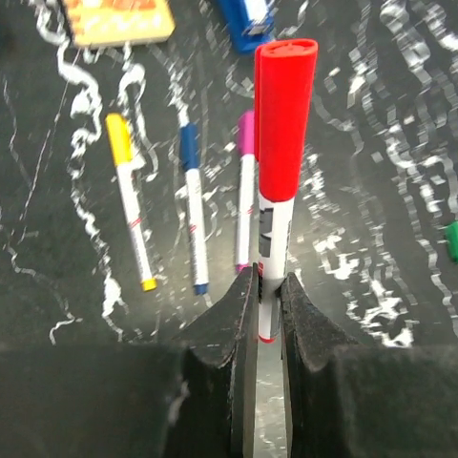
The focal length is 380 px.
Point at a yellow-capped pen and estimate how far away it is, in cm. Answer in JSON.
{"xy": [119, 135], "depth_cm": 29.5}
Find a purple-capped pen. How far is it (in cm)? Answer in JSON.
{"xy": [246, 121], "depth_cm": 32.4}
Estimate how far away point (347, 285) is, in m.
0.329
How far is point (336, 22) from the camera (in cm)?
38.3
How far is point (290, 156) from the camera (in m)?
0.092
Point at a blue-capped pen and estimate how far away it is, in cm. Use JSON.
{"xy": [189, 156], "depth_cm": 30.5}
